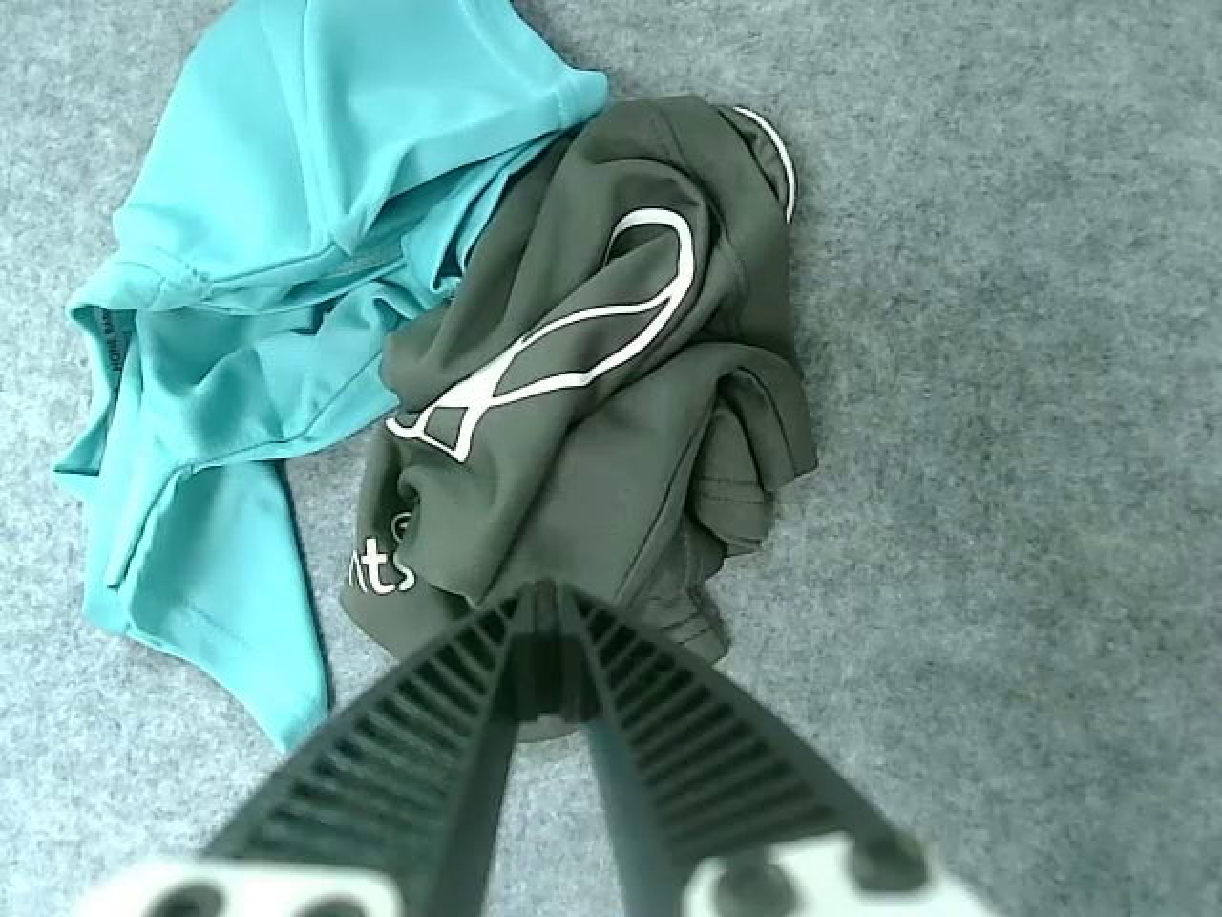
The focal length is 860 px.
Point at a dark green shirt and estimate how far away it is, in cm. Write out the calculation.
Pixel: (611, 342)
Edges: (382, 372), (800, 382)
Apparent size = √((800 - 382)² + (382 - 372)²) = 418 px
Real size ≈ 11.5 cm
Distance from the camera = focal length × real size / apparent size = 860 × 11.5 / 418 = 23.7 cm
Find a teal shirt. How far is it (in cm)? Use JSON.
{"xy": [289, 190], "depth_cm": 23.7}
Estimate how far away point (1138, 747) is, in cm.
27.0
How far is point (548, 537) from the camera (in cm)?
22.3
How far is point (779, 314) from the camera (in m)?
0.248
